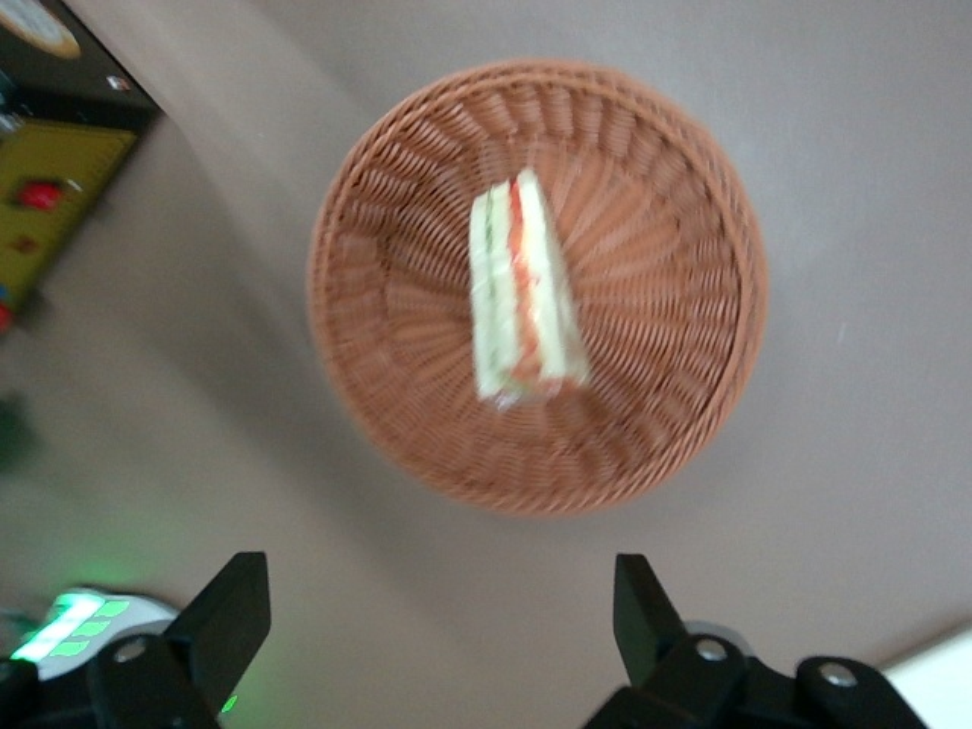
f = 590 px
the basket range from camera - 0.384 m
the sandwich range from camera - 0.330 m
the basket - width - 0.288 m
